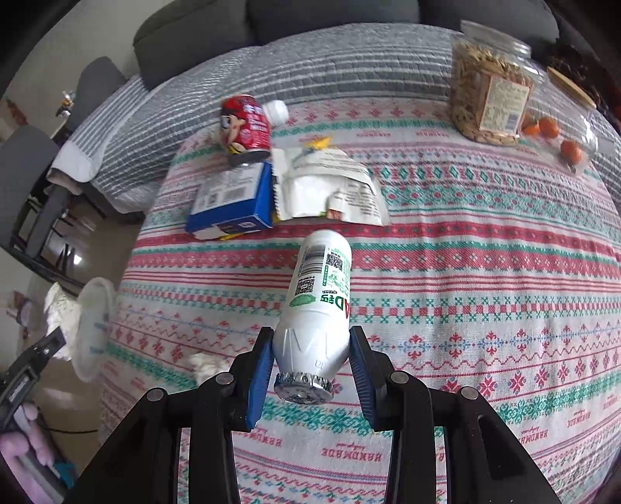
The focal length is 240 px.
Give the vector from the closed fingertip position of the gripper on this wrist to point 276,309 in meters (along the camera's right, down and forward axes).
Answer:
(-0.029, -0.008, 0.055)

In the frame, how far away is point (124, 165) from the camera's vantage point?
1.514 feet

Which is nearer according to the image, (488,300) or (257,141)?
(488,300)

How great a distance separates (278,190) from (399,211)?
10.4cm

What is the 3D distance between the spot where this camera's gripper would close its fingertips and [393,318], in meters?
0.06

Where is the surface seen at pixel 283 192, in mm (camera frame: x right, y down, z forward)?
(-23, -63, 181)

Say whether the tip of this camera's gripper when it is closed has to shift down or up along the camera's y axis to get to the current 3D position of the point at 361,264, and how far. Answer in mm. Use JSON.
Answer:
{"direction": "up", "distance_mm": 43}

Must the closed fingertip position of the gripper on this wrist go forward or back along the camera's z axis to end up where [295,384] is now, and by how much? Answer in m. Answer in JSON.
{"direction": "back", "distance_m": 0.042}

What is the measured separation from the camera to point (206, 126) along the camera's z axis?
14.17 inches

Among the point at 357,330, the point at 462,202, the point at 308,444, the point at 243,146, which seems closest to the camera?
the point at 357,330

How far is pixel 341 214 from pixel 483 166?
173mm

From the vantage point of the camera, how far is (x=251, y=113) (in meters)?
0.22

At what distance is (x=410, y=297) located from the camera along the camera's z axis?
0.536 feet

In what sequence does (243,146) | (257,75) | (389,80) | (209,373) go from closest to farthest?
(209,373), (243,146), (389,80), (257,75)

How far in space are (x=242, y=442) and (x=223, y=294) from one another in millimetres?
128

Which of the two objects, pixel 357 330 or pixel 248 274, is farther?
pixel 248 274

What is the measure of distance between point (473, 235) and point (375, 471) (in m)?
0.19

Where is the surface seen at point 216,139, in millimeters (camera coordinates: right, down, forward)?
(-137, -191, 285)

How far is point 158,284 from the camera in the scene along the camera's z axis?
228 mm

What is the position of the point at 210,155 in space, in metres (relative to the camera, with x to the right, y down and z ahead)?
(-0.152, -0.175, 0.303)

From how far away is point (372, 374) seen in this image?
0.08 m

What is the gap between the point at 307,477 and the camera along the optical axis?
124mm

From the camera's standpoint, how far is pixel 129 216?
77.1 centimetres

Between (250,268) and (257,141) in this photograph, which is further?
(257,141)

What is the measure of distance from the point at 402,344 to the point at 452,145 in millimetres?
222

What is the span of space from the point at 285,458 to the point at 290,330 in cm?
11.5

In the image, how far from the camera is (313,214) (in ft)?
0.61
